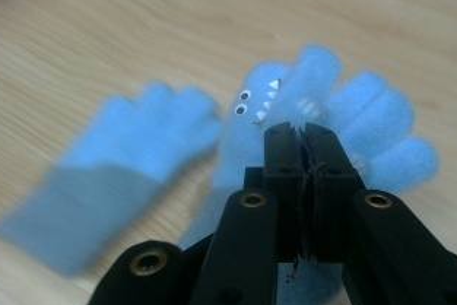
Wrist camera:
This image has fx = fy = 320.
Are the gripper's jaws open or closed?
Closed, or nearly so
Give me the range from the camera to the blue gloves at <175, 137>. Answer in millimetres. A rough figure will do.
approximately 192mm
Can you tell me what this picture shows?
A black robotic gripper is held over a pair of fuzzy blue gloves, one decorated with googly eyes and white teeth, lying on a light wood-grain surface.
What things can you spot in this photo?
Two blue gloves, a black gripper, a wooden surface
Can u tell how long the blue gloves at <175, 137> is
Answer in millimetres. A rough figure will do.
approximately 128mm
